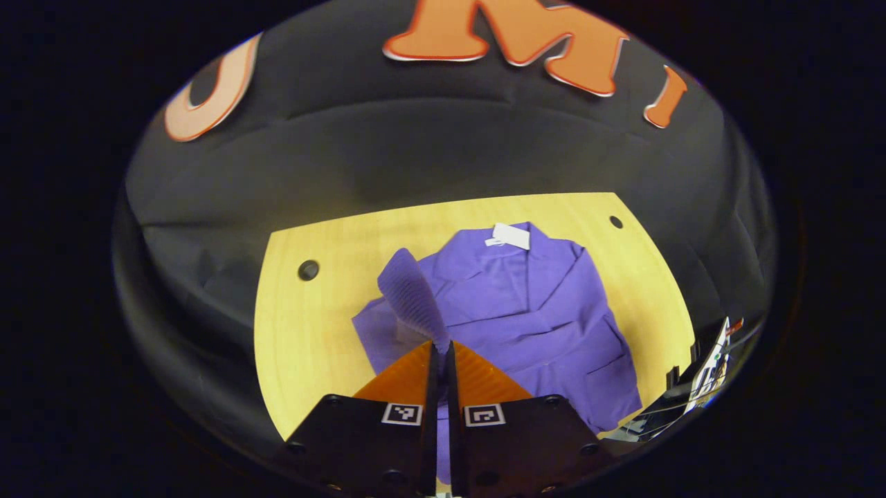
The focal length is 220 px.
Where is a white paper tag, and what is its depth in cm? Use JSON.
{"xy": [510, 236], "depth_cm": 50.1}
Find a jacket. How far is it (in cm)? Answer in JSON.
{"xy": [532, 312], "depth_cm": 38.4}
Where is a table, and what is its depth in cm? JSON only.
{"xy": [312, 331], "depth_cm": 35.6}
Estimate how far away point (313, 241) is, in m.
0.486
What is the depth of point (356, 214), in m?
0.530
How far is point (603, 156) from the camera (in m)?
0.422
